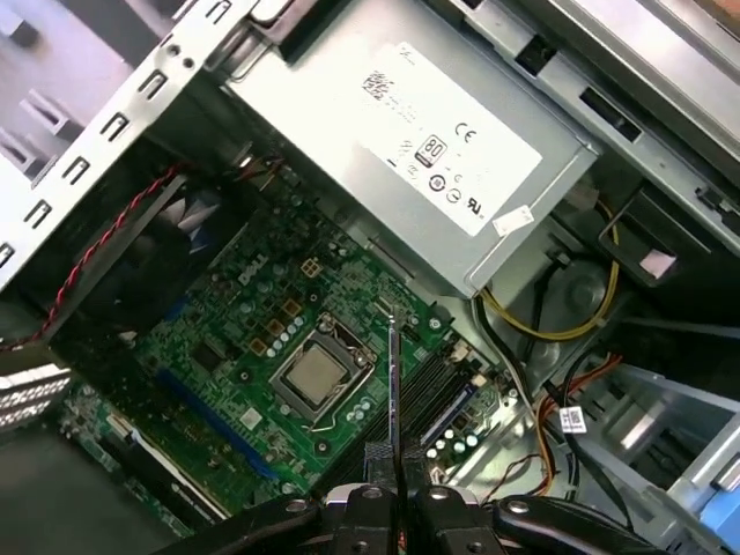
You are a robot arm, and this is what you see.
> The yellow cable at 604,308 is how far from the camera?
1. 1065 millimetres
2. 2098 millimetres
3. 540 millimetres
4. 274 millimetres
4. 274 millimetres
